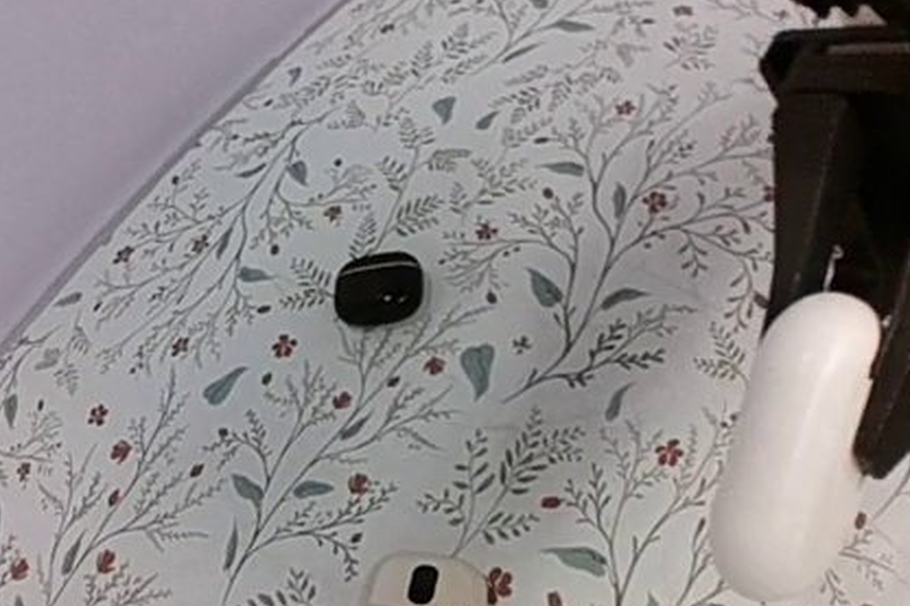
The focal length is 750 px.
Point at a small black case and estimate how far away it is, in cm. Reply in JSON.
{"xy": [377, 285], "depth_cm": 42.8}
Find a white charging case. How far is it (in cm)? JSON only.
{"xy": [425, 600], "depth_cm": 31.6}
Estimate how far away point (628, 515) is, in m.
0.333
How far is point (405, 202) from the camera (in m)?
0.492
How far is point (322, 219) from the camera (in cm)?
50.6
